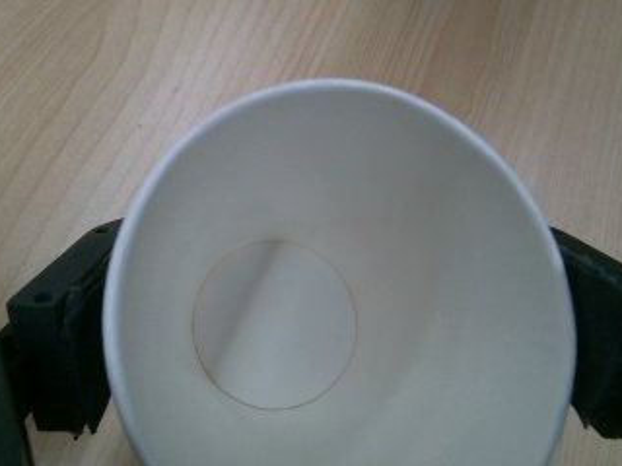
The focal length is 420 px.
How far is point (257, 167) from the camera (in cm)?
8.7
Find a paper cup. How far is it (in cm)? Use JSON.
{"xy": [339, 292], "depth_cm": 12.9}
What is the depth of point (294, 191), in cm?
9.7
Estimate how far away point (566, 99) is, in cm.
18.0
